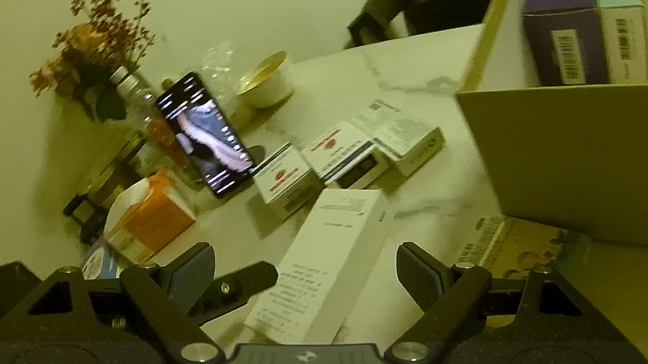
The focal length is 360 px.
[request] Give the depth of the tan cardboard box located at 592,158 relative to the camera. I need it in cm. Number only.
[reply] 12.5
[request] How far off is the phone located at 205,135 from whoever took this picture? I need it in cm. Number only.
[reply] 46.7
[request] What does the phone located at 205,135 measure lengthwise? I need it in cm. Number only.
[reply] 16.4
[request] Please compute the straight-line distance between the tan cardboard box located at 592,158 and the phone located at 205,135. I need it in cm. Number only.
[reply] 43.3
